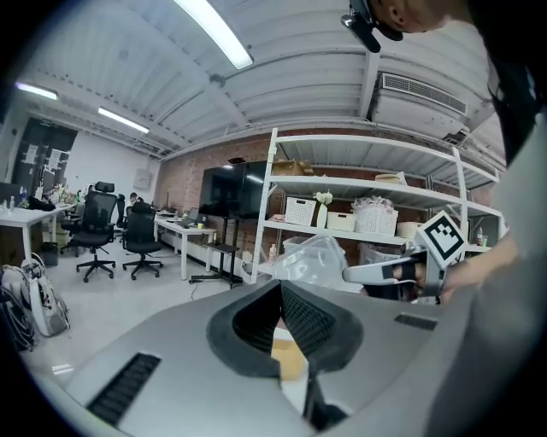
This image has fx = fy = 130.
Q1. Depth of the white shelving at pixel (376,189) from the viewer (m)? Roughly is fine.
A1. That's 0.92 m.

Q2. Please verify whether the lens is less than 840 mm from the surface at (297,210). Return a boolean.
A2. false

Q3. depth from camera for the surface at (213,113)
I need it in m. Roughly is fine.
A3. It's 1.92 m away.

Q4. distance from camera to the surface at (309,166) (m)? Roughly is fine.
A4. It's 1.18 m away.

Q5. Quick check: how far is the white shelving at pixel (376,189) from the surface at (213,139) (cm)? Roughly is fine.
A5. Just about 289 cm.

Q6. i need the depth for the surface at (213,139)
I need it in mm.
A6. Depth: 2269 mm.

